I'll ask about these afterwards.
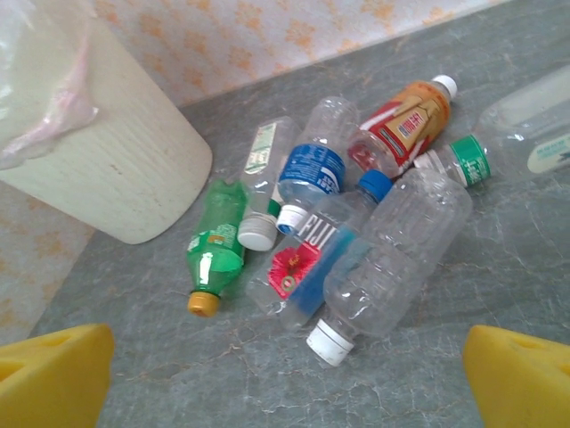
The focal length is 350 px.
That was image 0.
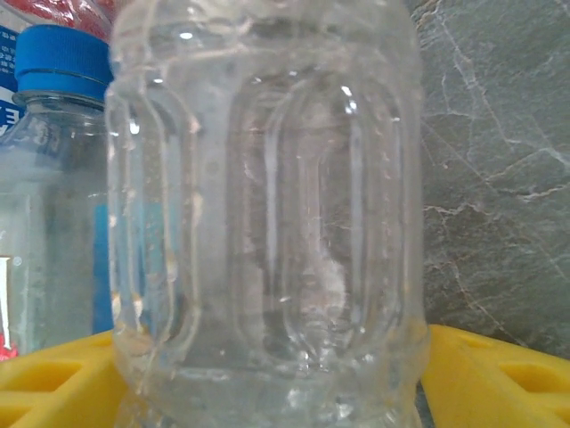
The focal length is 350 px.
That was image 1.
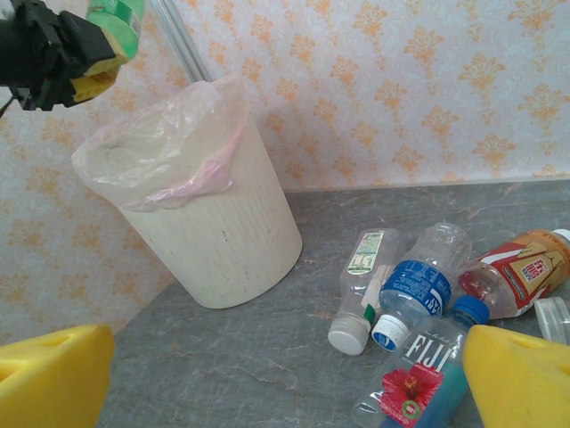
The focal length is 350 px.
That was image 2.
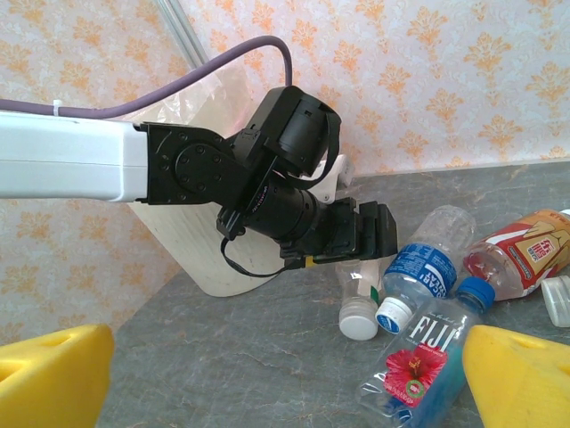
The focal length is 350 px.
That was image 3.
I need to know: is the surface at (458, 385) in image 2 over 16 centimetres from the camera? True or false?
true
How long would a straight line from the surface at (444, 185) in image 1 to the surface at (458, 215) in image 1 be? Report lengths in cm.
0.9 centimetres
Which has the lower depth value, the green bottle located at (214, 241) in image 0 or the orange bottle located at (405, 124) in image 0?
the orange bottle
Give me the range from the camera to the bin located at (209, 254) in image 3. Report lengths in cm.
50.2 centimetres
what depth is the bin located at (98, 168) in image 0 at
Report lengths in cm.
42.7 centimetres
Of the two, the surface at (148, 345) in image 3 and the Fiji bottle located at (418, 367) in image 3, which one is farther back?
the surface at (148, 345) in image 3
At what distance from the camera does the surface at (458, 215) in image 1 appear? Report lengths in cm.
9.0 centimetres
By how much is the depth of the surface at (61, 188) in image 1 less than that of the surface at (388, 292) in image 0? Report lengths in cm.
14.8 centimetres
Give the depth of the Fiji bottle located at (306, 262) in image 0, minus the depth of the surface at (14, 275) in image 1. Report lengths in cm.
20.1 centimetres
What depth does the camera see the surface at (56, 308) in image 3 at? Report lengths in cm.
62.1 centimetres
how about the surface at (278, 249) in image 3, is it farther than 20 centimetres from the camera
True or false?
true
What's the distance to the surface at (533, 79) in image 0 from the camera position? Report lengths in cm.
33.6 centimetres
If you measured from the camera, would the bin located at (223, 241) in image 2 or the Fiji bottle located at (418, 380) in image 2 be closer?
the Fiji bottle
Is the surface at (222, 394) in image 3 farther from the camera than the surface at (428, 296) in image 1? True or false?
true
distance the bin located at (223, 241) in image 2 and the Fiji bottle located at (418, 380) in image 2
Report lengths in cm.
29.8 centimetres
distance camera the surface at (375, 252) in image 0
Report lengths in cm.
25.1 centimetres
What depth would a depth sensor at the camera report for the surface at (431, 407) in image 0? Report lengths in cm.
23.1 centimetres
